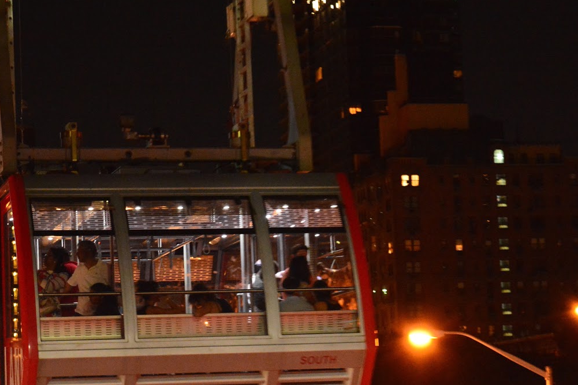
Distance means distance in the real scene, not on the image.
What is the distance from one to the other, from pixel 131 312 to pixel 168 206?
1.19 meters

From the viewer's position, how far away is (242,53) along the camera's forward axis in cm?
1714

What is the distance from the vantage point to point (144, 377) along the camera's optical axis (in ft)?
47.1

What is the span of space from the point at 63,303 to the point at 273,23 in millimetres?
4837

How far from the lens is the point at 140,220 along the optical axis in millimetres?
13979

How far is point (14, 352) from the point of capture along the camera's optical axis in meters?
14.3

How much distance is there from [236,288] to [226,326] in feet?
1.53

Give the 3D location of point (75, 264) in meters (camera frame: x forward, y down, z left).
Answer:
(13.98, 0.75, 2.22)

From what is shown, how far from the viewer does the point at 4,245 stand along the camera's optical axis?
47.1ft

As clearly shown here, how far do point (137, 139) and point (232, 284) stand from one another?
244 centimetres

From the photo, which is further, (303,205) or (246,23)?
(246,23)

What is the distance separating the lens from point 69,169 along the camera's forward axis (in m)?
15.2

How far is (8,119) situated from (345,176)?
3.88 m

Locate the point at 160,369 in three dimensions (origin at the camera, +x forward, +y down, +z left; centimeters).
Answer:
(1427, 189, 137)

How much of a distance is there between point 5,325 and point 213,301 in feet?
7.46

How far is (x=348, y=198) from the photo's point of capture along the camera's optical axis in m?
14.5

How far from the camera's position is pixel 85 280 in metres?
13.7

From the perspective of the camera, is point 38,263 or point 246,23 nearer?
point 38,263

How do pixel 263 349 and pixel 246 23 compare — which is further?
pixel 246 23

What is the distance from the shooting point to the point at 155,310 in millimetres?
14235

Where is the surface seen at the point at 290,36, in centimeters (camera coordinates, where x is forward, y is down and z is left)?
(1632, -190, -1)
